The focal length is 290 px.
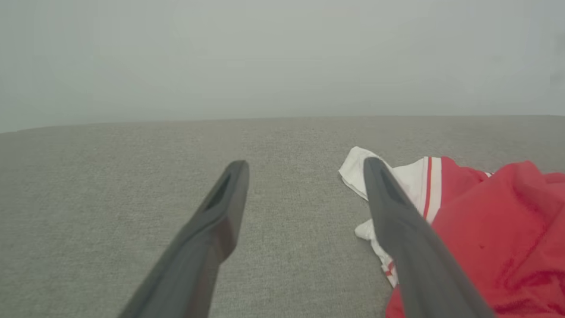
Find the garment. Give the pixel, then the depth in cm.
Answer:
[536, 250], 15.8 cm

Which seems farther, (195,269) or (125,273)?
(125,273)

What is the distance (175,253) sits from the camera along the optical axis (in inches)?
2.93

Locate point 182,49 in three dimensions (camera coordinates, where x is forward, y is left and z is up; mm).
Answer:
(552, 184, 203)

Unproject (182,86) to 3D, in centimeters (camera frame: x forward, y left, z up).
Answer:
(59.3, 19.6, 14.3)

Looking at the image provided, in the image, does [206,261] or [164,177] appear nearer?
[206,261]

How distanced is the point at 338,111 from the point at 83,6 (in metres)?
0.499

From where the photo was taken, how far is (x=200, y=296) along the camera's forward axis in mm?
73

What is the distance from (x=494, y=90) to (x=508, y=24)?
0.506 ft

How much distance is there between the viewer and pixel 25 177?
33.6 cm

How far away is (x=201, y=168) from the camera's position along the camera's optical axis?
1.110 feet

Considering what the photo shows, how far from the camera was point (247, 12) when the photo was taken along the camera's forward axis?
1.704ft

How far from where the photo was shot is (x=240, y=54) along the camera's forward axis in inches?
22.09

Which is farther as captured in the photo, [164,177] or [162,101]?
[162,101]

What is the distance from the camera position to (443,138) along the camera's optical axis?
0.391m

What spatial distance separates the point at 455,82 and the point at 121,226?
2.221 feet

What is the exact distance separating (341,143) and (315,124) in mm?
67

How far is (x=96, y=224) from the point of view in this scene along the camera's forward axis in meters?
0.276
